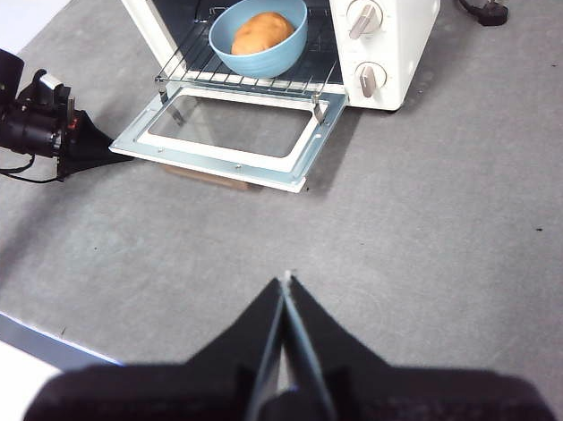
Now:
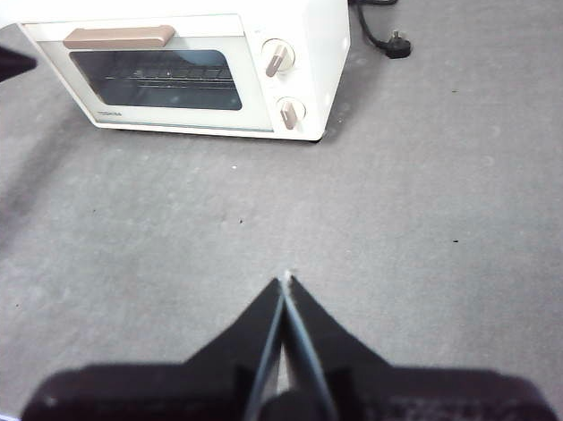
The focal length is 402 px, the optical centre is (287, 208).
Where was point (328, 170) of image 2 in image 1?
[402, 142]
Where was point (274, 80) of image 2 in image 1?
[357, 44]
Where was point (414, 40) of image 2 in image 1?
[513, 6]
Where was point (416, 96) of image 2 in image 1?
[509, 68]
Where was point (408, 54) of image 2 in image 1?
[504, 21]
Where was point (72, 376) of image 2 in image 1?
on the gripper
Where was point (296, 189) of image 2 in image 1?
[367, 160]
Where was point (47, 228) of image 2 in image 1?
[125, 179]
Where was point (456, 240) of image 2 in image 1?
[539, 229]
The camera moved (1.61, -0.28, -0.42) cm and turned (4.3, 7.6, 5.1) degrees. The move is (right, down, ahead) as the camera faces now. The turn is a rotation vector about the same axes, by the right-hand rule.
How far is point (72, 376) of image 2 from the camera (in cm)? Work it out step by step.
Same point in image 1: it moves with the camera, so can't triangulate
Depth by eye ≈ 5.7 cm
